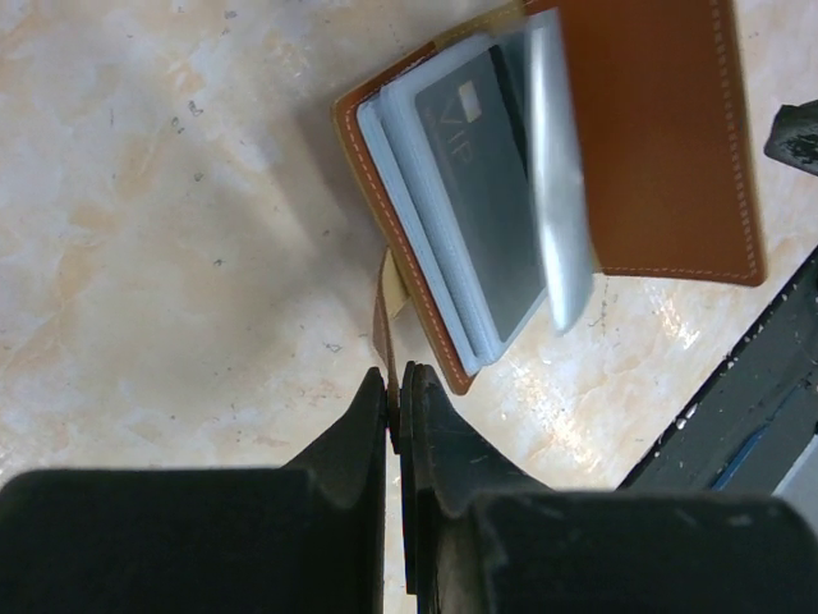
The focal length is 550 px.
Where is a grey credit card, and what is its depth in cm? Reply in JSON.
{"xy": [464, 111], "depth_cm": 16.0}
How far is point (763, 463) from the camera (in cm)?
34.6
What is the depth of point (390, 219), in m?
0.156
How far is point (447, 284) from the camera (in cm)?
17.1
